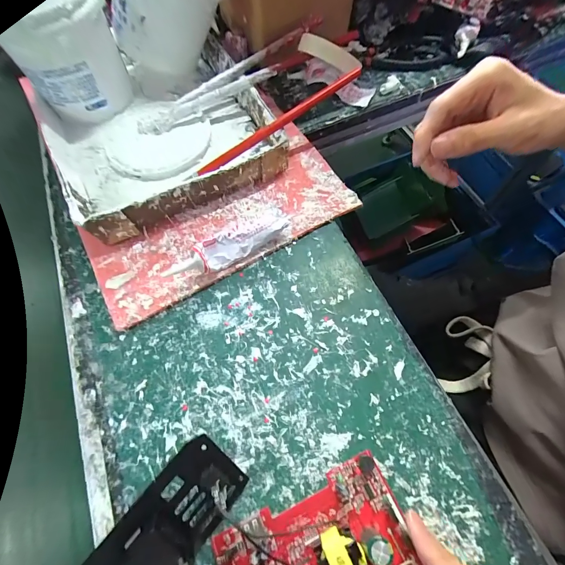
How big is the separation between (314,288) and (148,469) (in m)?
0.203

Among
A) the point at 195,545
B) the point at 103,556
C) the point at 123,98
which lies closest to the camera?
the point at 103,556

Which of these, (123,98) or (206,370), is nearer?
(206,370)

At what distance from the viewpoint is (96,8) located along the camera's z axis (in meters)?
0.323

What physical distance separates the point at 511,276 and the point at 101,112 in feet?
3.932

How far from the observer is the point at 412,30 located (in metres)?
0.437

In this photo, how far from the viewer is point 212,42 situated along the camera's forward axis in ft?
1.347

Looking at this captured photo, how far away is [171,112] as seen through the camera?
1.205 ft

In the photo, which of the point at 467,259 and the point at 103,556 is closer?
the point at 103,556

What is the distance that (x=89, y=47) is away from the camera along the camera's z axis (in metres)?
0.327

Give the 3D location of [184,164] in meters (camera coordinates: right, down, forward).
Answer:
(-0.112, -0.136, 0.353)

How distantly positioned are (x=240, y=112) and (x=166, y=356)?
0.319 m

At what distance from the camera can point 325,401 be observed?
0.831 ft

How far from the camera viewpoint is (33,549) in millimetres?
864

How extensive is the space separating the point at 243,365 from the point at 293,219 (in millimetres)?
159

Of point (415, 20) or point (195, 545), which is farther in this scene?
point (415, 20)

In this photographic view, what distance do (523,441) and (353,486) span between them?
25.1 centimetres

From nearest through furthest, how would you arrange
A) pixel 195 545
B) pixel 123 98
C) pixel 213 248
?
pixel 195 545
pixel 213 248
pixel 123 98

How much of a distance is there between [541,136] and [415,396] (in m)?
0.216

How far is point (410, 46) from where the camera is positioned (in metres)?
0.442

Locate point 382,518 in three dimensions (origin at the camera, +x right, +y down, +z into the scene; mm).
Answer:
(71, 167, 217)

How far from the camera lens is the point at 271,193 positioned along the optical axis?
343mm

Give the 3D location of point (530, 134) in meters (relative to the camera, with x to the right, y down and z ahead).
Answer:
(0.177, -0.105, 0.220)
